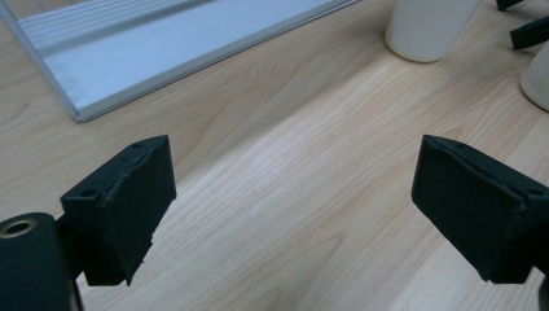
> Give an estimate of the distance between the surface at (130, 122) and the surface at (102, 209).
0.173 metres
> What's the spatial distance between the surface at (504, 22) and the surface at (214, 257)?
0.434 metres
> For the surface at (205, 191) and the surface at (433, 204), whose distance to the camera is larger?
the surface at (205, 191)
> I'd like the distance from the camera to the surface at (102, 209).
0.062 metres
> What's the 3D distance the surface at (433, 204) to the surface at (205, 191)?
0.135 metres
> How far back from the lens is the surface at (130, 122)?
0.215 metres
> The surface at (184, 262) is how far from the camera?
0.157 metres
